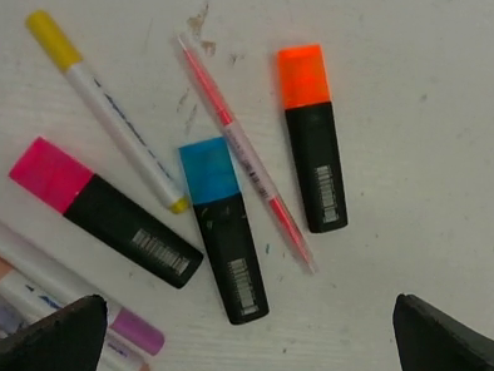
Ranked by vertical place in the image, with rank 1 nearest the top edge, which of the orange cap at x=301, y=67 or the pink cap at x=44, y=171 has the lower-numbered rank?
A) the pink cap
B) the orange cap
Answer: B)
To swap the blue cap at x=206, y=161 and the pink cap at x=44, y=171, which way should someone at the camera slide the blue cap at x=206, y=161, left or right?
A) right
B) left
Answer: B)
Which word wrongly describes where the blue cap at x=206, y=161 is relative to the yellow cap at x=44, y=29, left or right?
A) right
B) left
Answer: B)
